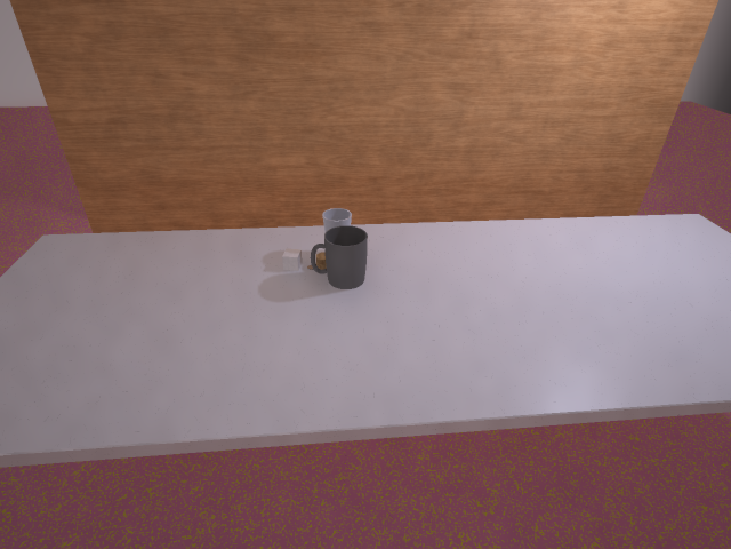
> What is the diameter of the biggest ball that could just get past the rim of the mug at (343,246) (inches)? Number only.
3
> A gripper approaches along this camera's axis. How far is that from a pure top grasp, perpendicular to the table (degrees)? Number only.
57
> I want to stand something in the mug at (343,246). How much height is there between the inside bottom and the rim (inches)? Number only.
4
